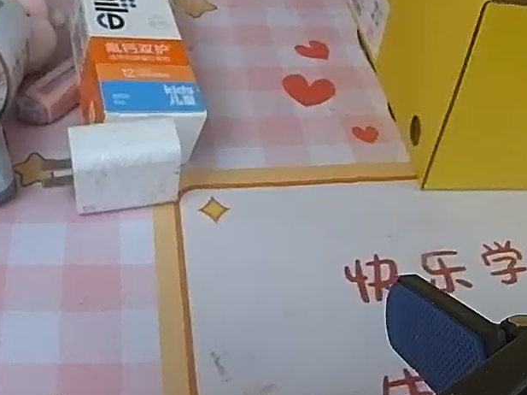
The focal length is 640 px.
(1) The white charger doesn't move. Which direction in the frame, up or down, does the usmile carton at (x=133, y=43) have to travel to reach it?
Solution: down
(2) Tell me: right or left, which way does the usmile carton at (x=133, y=43) have to move to be centred across the width of the photo?
Solution: right
(3) The gripper's maximum opening is 79 millimeters. Is the white charger too wide to go between the fingers? True or false?
Solution: false
